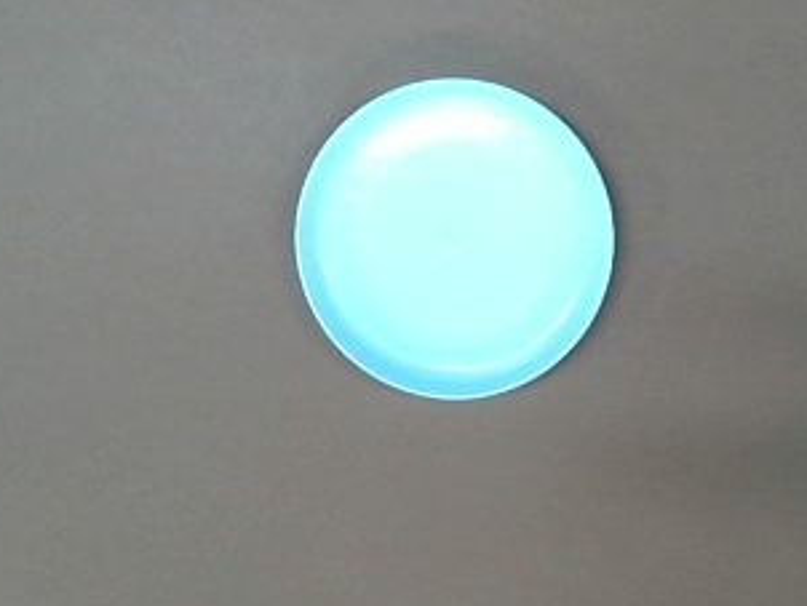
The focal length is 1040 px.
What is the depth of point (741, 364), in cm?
61.2
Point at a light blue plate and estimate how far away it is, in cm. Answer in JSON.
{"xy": [452, 241], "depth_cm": 61.2}
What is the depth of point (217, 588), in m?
0.67
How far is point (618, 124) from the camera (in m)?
0.60
